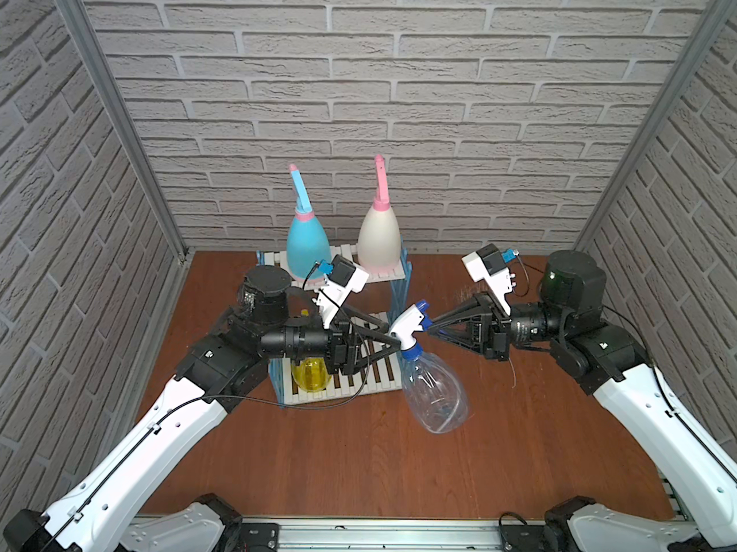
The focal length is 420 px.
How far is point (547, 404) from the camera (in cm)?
93.8
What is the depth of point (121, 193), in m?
0.969
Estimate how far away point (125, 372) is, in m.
0.998
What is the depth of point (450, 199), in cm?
113.0
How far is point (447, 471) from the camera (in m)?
0.848
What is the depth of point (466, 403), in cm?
63.9
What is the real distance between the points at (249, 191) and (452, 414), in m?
0.792
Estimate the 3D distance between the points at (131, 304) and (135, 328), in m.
0.064
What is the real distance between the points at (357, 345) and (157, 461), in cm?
25.6
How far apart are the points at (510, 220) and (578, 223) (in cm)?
19.2
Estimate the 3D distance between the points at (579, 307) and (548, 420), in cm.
50.7
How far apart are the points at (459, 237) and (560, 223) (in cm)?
28.6
